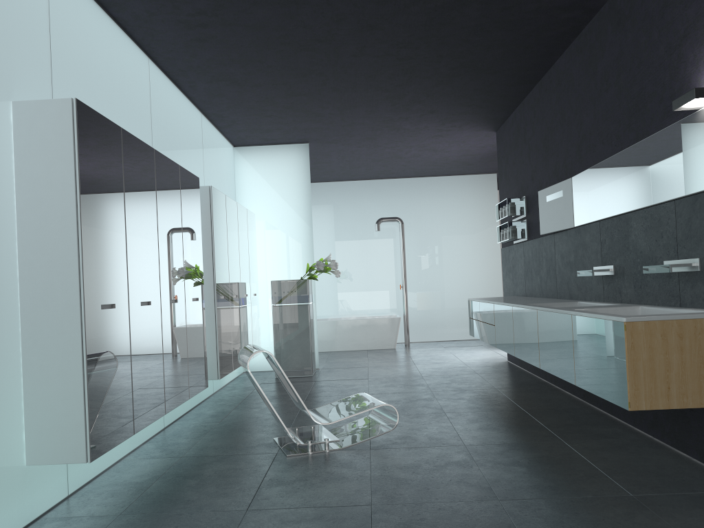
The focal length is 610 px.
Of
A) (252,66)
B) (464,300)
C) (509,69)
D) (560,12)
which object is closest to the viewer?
(560,12)

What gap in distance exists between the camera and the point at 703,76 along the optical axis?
3996 millimetres

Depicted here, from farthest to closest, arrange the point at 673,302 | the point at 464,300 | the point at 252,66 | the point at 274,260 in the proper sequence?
1. the point at 464,300
2. the point at 274,260
3. the point at 252,66
4. the point at 673,302

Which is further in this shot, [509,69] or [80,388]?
[509,69]

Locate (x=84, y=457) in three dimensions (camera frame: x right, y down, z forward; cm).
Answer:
(-161, 109, 367)

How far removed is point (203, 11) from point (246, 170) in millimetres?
4968

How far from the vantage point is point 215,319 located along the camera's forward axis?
6.95 meters

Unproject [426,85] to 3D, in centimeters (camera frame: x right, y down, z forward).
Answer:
(92, -237, 754)

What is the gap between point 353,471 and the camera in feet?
14.6

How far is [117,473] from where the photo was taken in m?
4.67

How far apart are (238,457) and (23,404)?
180 cm

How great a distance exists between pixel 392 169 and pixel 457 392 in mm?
6676

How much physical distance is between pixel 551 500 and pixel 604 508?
303mm

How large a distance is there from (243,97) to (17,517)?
5.52 metres

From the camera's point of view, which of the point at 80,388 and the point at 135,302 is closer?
the point at 80,388

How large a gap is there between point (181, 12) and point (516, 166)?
5.34 meters

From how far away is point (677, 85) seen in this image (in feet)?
14.2

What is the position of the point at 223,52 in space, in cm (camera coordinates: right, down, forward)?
(-131, -229, 621)

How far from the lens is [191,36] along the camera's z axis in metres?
5.79

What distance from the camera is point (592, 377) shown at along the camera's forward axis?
13.8ft

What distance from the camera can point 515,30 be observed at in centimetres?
600

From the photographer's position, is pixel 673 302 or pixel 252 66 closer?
pixel 673 302

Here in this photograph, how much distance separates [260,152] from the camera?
1020cm
